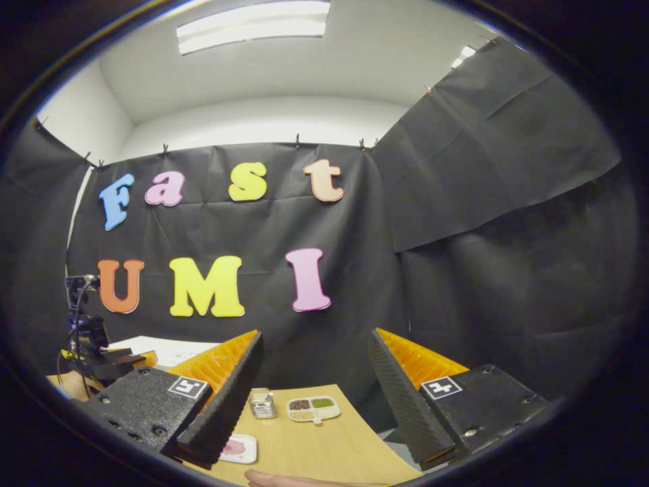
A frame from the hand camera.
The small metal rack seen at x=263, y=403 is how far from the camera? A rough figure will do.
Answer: 47 cm
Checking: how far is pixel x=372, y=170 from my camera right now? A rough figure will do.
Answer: 119 cm
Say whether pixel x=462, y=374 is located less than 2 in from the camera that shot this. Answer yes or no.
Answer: No
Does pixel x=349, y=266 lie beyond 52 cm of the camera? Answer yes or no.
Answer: Yes
